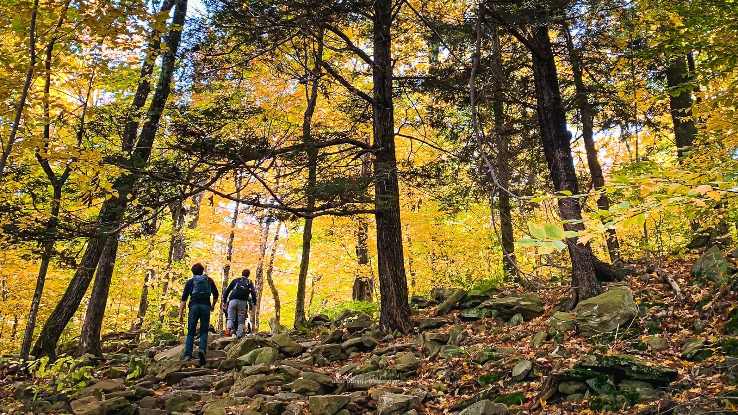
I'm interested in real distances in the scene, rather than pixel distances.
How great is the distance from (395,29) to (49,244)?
24.9 ft

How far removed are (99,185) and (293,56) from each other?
2.79m

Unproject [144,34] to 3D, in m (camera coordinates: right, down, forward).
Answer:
(-2.31, -1.78, 4.19)

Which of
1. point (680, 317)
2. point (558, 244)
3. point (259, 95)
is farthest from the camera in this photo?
point (259, 95)

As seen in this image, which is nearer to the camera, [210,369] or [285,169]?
[210,369]

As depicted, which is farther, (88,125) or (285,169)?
(285,169)

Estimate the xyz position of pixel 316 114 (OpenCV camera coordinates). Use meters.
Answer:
(-1.68, -2.97, 12.98)

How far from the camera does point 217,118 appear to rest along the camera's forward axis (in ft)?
18.5

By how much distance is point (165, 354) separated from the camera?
8312 millimetres

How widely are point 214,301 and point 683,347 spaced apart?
7.30 m

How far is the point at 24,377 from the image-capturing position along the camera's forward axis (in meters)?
7.30

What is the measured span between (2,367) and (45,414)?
380cm

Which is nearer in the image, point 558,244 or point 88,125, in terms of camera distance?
point 558,244

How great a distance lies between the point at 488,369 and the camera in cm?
532

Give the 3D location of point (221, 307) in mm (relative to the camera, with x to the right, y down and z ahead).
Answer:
(-4639, 3135, 12797)

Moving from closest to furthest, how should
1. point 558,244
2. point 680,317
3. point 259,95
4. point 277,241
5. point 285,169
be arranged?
point 558,244 → point 680,317 → point 285,169 → point 259,95 → point 277,241

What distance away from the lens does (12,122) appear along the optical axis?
166 inches

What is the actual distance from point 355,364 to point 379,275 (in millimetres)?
1773

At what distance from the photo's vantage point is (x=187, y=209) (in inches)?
499

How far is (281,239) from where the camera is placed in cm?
1541

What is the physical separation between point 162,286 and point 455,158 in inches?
455

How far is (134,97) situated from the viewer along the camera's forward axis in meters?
8.95

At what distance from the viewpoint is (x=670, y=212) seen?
3721 mm
